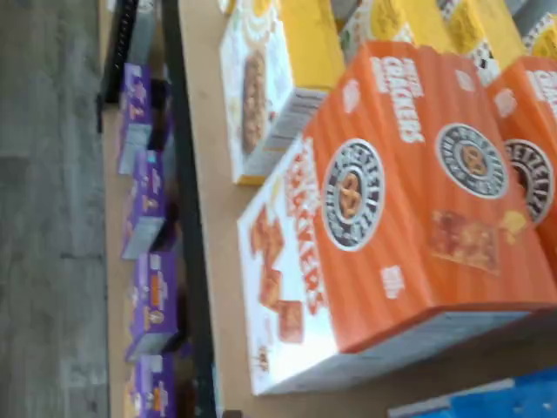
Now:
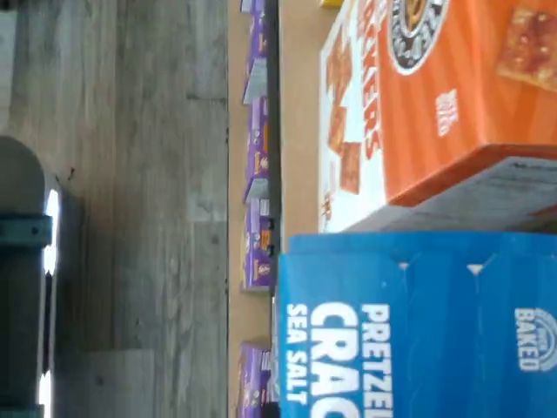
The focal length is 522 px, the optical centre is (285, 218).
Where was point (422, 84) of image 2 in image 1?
[365, 259]
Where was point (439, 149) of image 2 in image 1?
[389, 309]
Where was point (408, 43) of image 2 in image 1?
[346, 227]
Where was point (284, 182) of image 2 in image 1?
[217, 339]
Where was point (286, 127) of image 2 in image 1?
[215, 288]
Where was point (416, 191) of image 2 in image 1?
[368, 341]
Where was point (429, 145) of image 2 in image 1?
[378, 306]
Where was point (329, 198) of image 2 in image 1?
[265, 350]
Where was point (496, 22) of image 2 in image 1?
[421, 220]
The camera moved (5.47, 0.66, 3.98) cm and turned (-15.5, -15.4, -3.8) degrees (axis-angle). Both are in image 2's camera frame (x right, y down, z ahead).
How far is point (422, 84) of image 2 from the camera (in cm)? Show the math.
Match in image 1: (365, 259)
Lens distortion: small
Without the rotation = (365, 259) rotated by (15.5, 15.4, 3.8) degrees = (524, 124)
Shift in x = 524 − 422 = 102 px
Pixels from centre = 524 − 285 = 239 px
Depth = (focal length × move right − pixels from centre × move ahead) ÷ shift = (522 × 5.47 − 239 × 3.98) ÷ 102 = (2855.34 − 951.22) ÷ 102 = 1904.12 ÷ 102 = 18.7 cm
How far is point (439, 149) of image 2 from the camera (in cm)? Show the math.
Match in image 1: (389, 309)
Lens distortion: small
Without the rotation = (389, 309) rotated by (15.5, 15.4, 3.8) degrees = (543, 180)
Shift in x = 543 − 439 = 104 px
Pixels from centre = 543 − 285 = 258 px
Depth = (focal length × move right − pixels from centre × move ahead) ÷ shift = (522 × 5.47 − 258 × 3.98) ÷ 104 = (2855.34 − 1026.84) ÷ 104 = 1828.5 ÷ 104 = 17.6 cm
